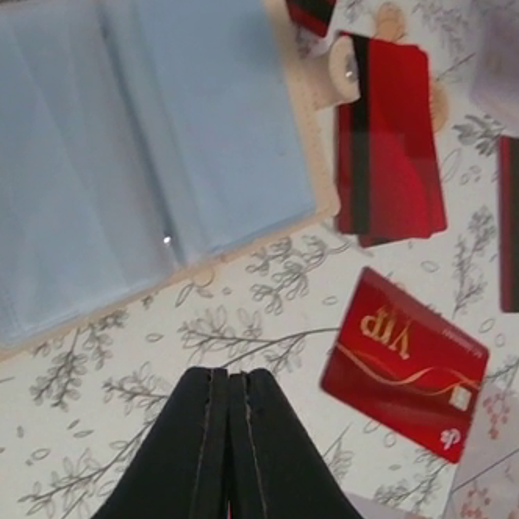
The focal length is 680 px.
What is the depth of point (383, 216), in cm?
28.6
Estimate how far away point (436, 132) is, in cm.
30.9
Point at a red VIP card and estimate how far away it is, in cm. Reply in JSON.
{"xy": [407, 365], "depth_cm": 28.4}
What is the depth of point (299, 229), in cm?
26.0
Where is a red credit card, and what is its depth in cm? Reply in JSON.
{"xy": [388, 177], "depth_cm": 29.0}
